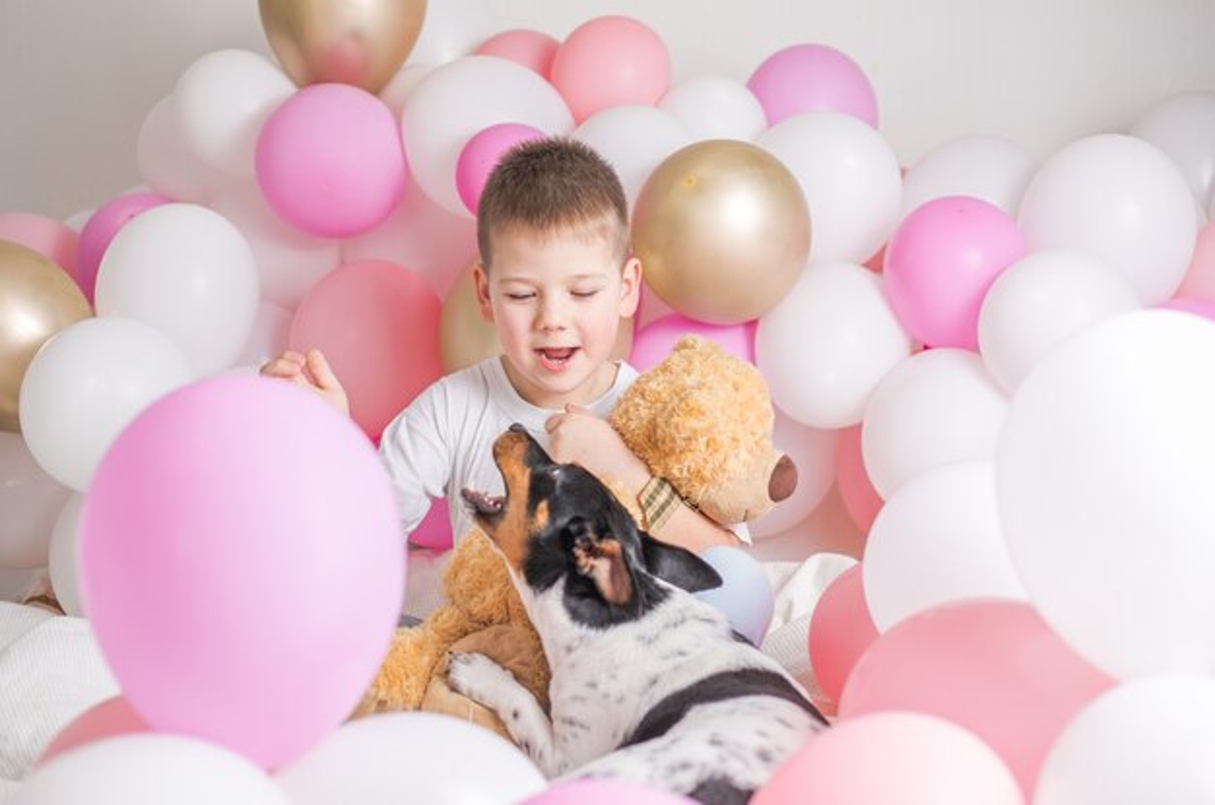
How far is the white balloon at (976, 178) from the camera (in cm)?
316.4
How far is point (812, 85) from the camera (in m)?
3.32
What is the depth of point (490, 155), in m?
2.82
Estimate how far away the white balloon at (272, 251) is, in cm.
322.9
